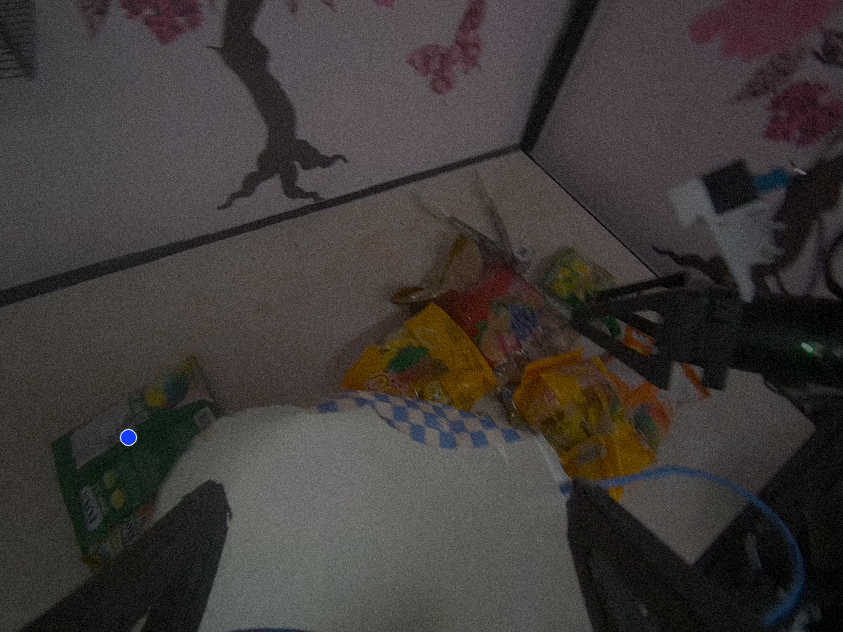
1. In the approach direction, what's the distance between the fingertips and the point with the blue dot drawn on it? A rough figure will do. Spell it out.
twenty-four centimetres
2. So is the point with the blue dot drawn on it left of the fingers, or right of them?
left
